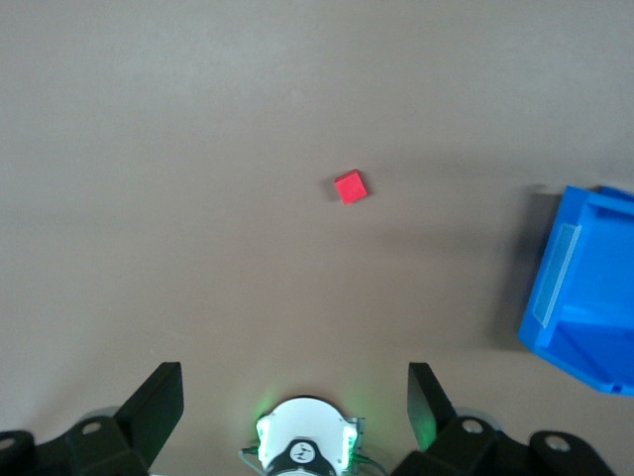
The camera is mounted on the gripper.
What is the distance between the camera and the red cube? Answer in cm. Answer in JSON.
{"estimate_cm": 53.1}

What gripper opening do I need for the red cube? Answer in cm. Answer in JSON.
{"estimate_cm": 3.4}

